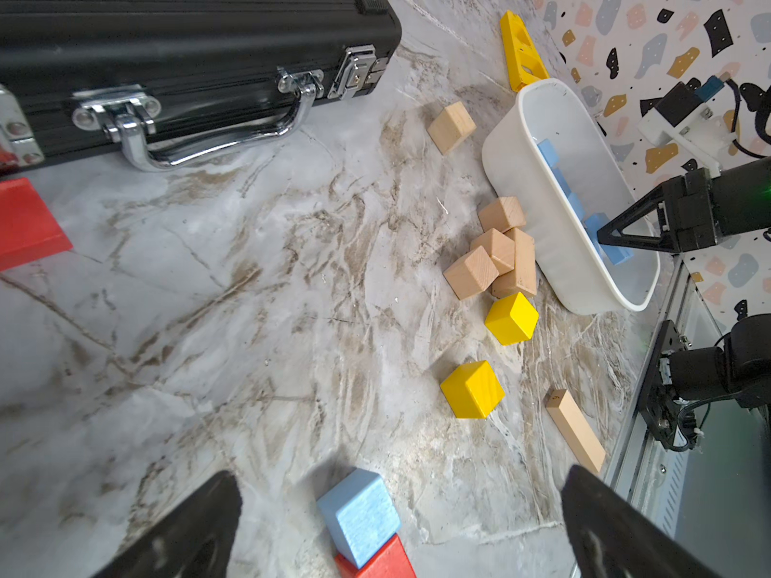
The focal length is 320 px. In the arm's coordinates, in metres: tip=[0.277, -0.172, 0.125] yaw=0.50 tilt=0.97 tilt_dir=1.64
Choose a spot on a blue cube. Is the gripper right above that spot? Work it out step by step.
Blue cube: pixel (358, 509)
Where the gripper would land: (296, 462)
Error right in the picture ≈ 0.027 m
Error up in the picture ≈ -0.020 m
Picture right, in the arm's axes = (cos(yaw), sin(yaw)) = (cos(0.50), sin(0.50)) = (0.878, 0.479)
Picture up, in the arm's axes = (-sin(yaw), cos(yaw)) = (-0.479, 0.878)
Move = error right × picture right + error up × picture up = 0.027 × (0.878, 0.479) + (-0.020) × (-0.479, 0.878) = (0.033, -0.005) m
New position = tip + move = (0.277, -0.172) + (0.033, -0.005) = (0.310, -0.177) m
Distance to move = √(0.033² + (-0.005)²) = 0.033 m
Lined up (within 0.02 m)? 0.033 ≥ 0.02, so no
